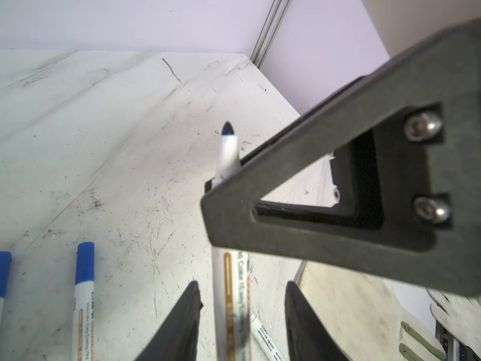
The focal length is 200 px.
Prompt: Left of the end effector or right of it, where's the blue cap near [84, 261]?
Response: Relative to the end effector, the blue cap near [84, 261] falls on the left.

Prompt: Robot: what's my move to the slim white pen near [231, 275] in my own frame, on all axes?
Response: Expressed in the hand's own frame, the displacement to the slim white pen near [231, 275] is 0.5 cm to the left, 2.9 cm up and 1.5 cm back.

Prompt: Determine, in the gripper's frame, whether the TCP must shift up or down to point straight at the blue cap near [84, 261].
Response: For pointing at the blue cap near [84, 261], the required vertical shift in gripper coordinates is down.

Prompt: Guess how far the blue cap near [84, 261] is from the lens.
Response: The distance from the camera to the blue cap near [84, 261] is 18.9 cm.

